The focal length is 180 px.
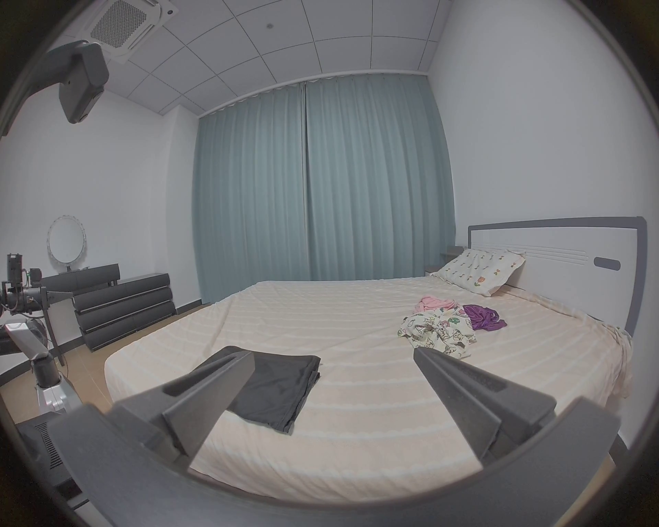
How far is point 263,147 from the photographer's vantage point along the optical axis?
184.8 centimetres

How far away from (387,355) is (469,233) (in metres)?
1.53

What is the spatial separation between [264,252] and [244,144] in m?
1.43

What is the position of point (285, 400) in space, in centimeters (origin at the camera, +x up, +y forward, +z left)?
(-30.9, 33.7, 10.0)

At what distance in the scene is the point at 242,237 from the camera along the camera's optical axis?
2.05 meters

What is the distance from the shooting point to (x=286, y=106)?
1726 mm

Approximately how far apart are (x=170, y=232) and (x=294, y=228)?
1.62 meters

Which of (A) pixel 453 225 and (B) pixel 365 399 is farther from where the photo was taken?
(A) pixel 453 225

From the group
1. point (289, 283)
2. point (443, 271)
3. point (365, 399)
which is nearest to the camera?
point (365, 399)

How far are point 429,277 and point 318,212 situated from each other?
1276 millimetres

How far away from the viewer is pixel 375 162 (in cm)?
170.6

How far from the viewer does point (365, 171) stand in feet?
5.70

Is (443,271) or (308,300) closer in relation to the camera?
(308,300)

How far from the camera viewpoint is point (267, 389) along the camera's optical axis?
367mm

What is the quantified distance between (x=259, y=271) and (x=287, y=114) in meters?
1.98

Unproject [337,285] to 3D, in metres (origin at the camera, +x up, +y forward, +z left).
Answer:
(-0.177, 1.456, -0.072)

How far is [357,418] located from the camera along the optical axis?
295 mm

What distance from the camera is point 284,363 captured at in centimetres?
46.7

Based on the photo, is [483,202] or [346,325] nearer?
[346,325]

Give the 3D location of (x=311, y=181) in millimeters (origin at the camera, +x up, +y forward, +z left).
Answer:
(902, 1831, 197)

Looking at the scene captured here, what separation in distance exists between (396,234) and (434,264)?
1.863ft

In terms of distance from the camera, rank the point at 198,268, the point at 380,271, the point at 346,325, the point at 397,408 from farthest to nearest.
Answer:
the point at 198,268
the point at 380,271
the point at 346,325
the point at 397,408

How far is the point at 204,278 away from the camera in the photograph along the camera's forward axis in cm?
219.9
